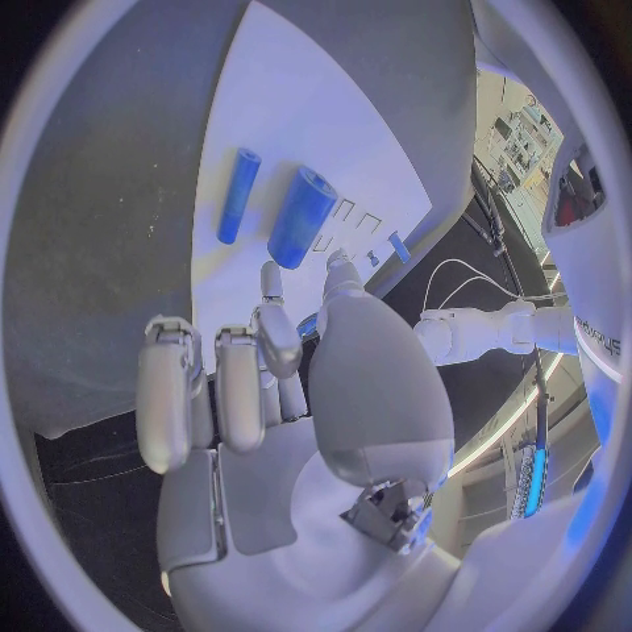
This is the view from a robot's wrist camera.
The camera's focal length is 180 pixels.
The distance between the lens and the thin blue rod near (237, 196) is 0.089m.
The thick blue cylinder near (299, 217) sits 0.114m from the camera.
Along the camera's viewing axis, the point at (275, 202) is 0.124m out.
